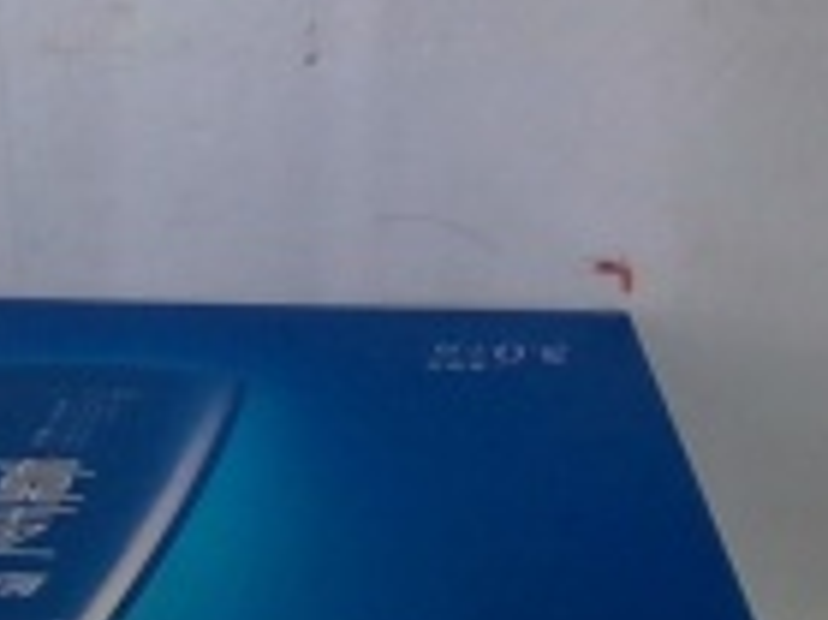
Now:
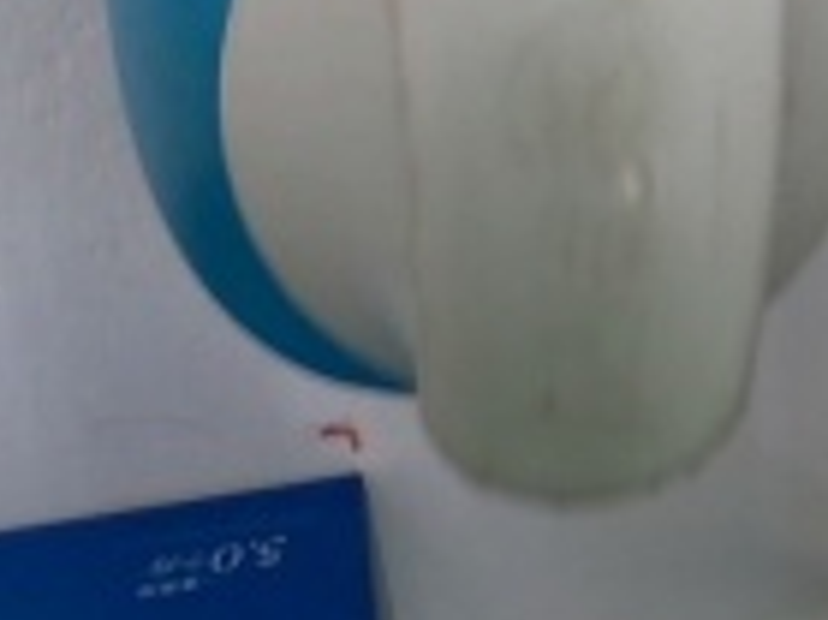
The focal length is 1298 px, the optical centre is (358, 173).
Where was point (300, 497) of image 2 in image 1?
[574, 321]
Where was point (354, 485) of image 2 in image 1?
[623, 324]
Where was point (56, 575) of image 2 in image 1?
[336, 342]
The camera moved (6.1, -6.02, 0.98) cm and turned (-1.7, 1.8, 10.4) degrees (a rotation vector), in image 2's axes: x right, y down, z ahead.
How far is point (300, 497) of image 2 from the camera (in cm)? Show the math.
Same point in image 1: (574, 321)
Lens distortion: small
With the camera's turn undone = (574, 321) rotated by (1.7, -1.8, -10.4) degrees = (552, 244)
Shift in y = 244 − 497 = -253 px
Pixels from centre = 244 − 173 = 71 px
Depth = (focal length × move down − pixels from centre × move ahead) / shift = (1298 × (-6.02) − 71 × 0.98) / (-253) = (-7813.96 − 69.58) / (-253) = -7883.54 / (-253) = 31.2 cm
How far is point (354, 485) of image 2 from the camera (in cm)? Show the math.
Same point in image 1: (623, 324)
Lens distortion: small
With the camera's turn undone = (623, 324) rotated by (1.7, -1.8, -10.4) degrees = (600, 238)
Shift in y = 238 − 485 = -247 px
Pixels from centre = 238 − 173 = 65 px
Depth = (focal length × move down − pixels from centre × move ahead) / shift = (1298 × (-6.02) − 65 × 0.98) / (-247) = (-7813.96 − 63.7) / (-247) = -7877.66 / (-247) = 31.9 cm
